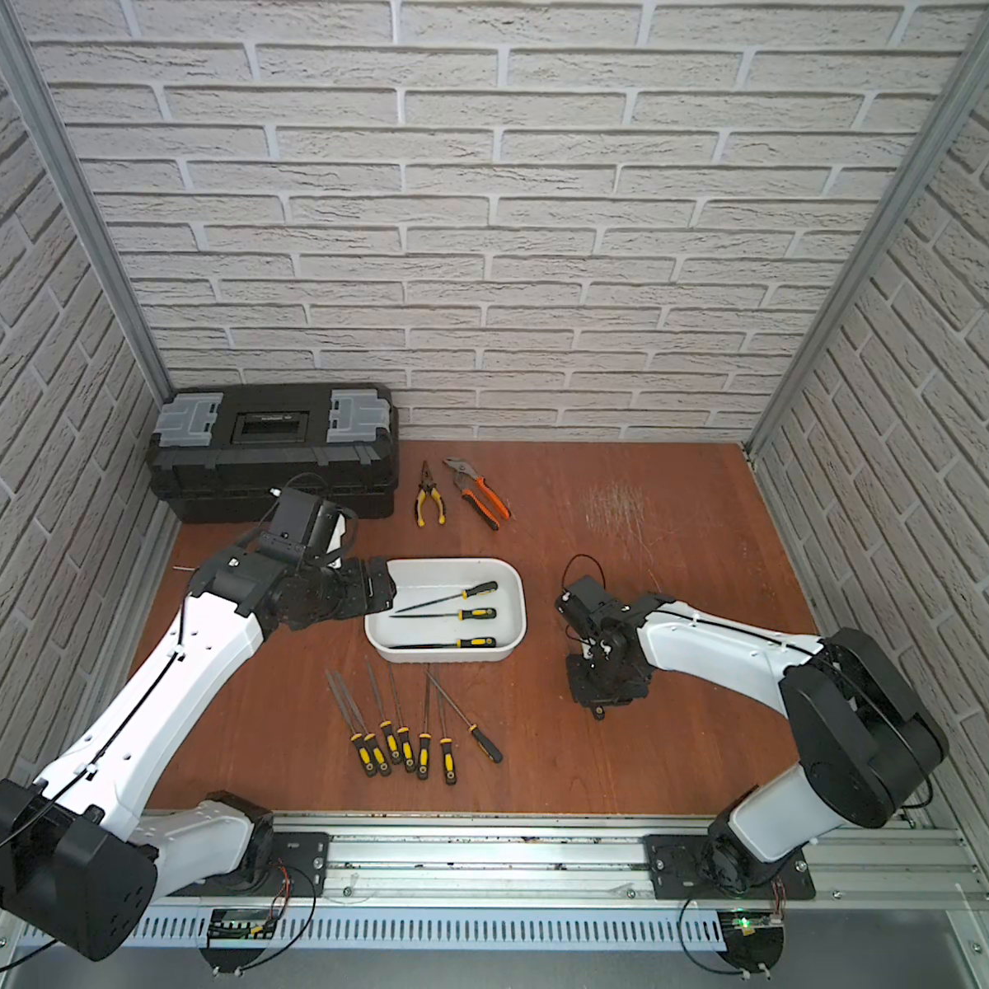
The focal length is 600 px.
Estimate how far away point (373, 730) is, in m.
0.861
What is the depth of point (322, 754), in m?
0.848
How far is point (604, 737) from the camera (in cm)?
86.4
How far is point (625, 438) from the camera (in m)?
1.266
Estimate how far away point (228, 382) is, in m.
1.157
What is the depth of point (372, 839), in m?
0.786
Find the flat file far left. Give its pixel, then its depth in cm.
(360, 742), 84.9 cm
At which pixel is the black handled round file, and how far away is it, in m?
(492, 751), 0.840 m
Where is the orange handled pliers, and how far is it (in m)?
(467, 481), 1.160 m
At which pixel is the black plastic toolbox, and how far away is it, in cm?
(339, 442), 100.1 cm
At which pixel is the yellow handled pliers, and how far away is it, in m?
(426, 486), 1.144 m
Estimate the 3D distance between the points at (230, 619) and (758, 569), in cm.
91.4
